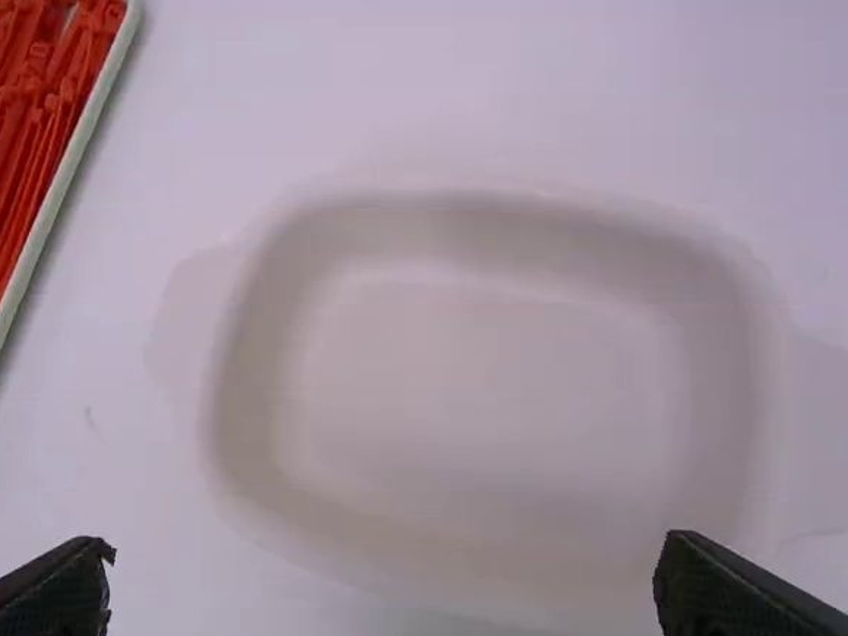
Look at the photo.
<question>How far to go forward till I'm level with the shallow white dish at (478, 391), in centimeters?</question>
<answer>12.9</answer>
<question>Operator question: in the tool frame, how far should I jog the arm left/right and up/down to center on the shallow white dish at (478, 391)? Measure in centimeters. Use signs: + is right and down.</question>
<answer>(3.7, 3.9)</answer>
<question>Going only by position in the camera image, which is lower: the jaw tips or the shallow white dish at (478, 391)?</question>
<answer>the jaw tips</answer>
